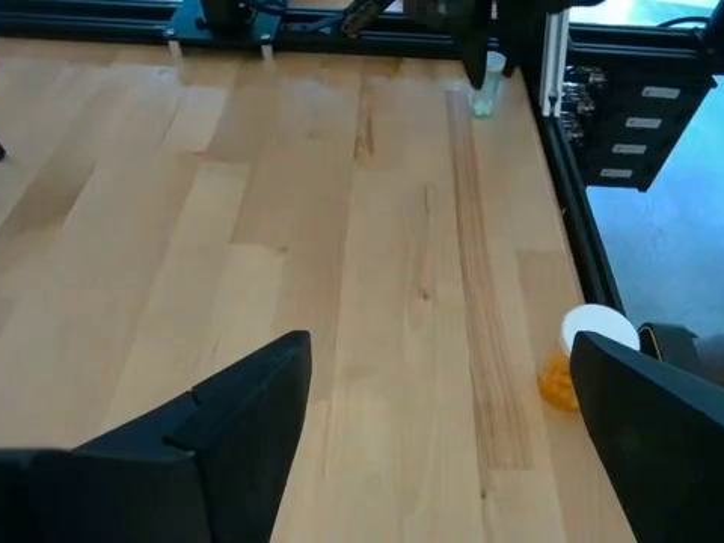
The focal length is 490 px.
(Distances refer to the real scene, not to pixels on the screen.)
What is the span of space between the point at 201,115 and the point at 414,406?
14.78 inches

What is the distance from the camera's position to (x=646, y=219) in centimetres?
151.2

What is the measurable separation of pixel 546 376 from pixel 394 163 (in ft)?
0.822

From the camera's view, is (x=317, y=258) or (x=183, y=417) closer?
(x=183, y=417)

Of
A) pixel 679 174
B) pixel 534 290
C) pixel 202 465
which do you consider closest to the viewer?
pixel 202 465

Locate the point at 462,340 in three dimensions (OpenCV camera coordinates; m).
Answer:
(0.073, 0.050, 0.351)

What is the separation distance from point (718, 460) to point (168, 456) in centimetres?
6.9

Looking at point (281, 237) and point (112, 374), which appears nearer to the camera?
point (112, 374)

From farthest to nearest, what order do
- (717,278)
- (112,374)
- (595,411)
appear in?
1. (717,278)
2. (112,374)
3. (595,411)

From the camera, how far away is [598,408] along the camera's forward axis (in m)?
0.089

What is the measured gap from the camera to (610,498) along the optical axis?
28.3 cm

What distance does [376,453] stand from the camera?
0.301 metres

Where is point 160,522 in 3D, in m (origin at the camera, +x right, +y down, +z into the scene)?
(-0.022, 0.027, 0.054)

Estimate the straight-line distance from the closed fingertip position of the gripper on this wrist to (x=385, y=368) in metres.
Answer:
0.234

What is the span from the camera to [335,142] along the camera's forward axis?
491 mm

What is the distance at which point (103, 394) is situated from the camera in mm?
327

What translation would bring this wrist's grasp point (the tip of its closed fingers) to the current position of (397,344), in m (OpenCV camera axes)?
(0.008, 0.032, 0.240)

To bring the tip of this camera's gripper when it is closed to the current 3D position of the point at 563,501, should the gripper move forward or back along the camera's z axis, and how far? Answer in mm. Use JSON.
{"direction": "forward", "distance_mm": 174}

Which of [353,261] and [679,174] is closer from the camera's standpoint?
[353,261]

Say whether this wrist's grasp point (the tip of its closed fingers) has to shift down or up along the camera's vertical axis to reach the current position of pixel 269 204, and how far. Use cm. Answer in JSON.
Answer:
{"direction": "up", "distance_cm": 7.9}

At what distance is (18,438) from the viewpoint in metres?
0.310

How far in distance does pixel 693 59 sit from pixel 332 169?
46.7 centimetres

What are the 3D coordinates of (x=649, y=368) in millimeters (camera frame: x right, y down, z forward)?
(51, 17, 82)

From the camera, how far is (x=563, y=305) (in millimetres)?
371

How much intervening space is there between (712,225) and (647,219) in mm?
218

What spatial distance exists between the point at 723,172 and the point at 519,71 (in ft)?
5.092

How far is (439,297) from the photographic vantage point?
1.227 ft
